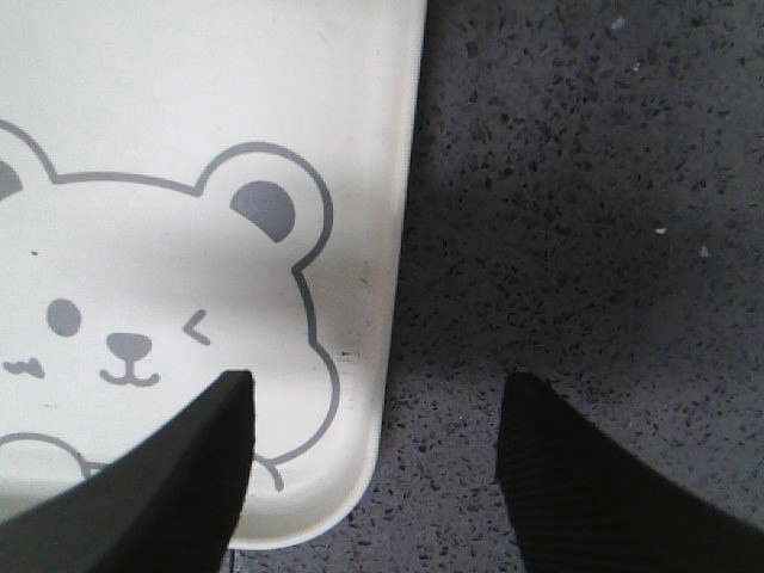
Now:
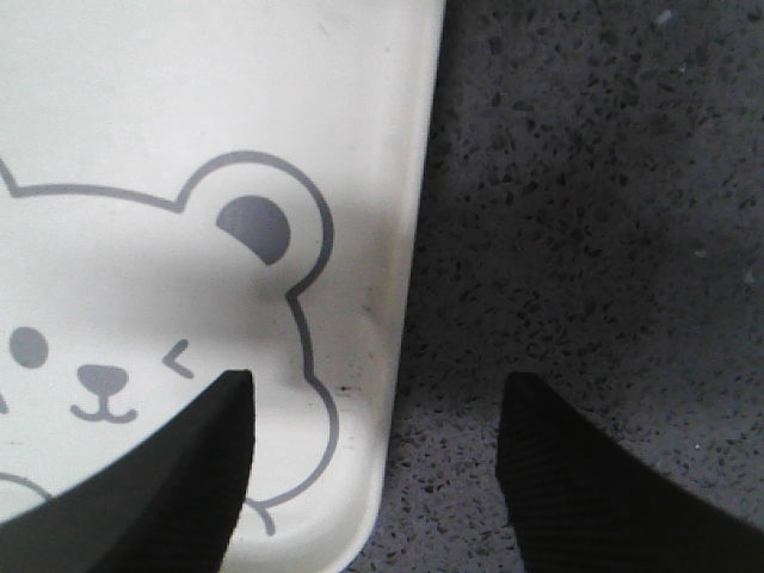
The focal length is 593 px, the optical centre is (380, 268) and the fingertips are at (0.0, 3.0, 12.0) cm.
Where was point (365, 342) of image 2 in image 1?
[362, 311]
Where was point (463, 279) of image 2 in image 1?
[449, 256]
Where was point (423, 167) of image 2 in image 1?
[410, 156]
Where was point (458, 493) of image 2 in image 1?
[449, 452]
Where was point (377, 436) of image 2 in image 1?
[374, 398]
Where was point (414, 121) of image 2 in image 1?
[402, 114]
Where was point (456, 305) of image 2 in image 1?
[443, 278]
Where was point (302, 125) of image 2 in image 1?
[305, 119]
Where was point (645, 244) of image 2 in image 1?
[609, 222]
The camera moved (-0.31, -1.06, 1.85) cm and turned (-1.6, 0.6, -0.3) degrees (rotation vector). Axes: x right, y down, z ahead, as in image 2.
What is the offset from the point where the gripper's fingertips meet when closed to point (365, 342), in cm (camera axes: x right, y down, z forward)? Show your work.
Match in image 1: (362, 311)
Lens distortion: small
Corrected for the turn = (362, 311) rotated by (1.6, -0.6, 0.3) degrees = (356, 294)
Shift in y = 294 - 342 = -48 px
Pixels from centre = 294 - 268 = 26 px
Depth = (focal length * move down - pixels from centre * move ahead) / shift = (593 * (-1.06) - 26 * 1.85) / (-48) = (-628.58 - 48.1) / (-48) = -676.68 / (-48) = 14.1 cm
Right of the camera = (x - centre x) * depth / focal length = (365 - 380) * 14.1 / 593 = -0.4 cm
Down from the camera = (y - centre y) * depth / focal length = (342 - 268) * 14.1 / 593 = 1.8 cm
Offset = (right, down, depth) - fingertips = (-0.4, 1.8, 14.1) - (0.0, 3.0, 12.0) = (-0.4, -1.2, 2.1) cm
Between the fingers? no
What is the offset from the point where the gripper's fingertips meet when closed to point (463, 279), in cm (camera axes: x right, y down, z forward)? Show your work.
Match in image 1: (449, 256)
Lens distortion: small
Corrected for the turn = (449, 256) rotated by (1.6, -0.6, 0.3) degrees = (443, 240)
Shift in y = 240 - 279 = -39 px
Pixels from centre = 240 - 268 = -28 px
Depth = (focal length * move down - pixels from centre * move ahead) / shift = (593 * (-1.06) - (-28) * 1.85) / (-39) = (-628.58 - (-51.8)) / (-39) = -576.78 / (-39) = 14.8 cm
Right of the camera = (x - centre x) * depth / focal length = (463 - 380) * 14.8 / 593 = 2.1 cm
Down from the camera = (y - centre y) * depth / focal length = (279 - 268) * 14.8 / 593 = 0.3 cm
Offset = (right, down, depth) - fingertips = (2.1, 0.3, 14.8) - (0.0, 3.0, 12.0) = (2.1, -2.7, 2.8) cm
Between the fingers? no
